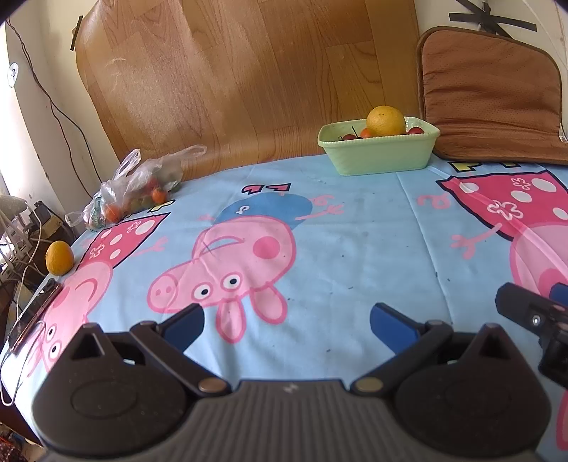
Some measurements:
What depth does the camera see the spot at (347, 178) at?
approximately 334 millimeters
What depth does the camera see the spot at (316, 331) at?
approximately 171 millimeters
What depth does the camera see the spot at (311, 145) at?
approximately 477 millimeters
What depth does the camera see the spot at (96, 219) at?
approximately 432 millimeters
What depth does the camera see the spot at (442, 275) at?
approximately 175 millimeters
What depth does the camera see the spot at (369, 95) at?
approximately 415 millimeters
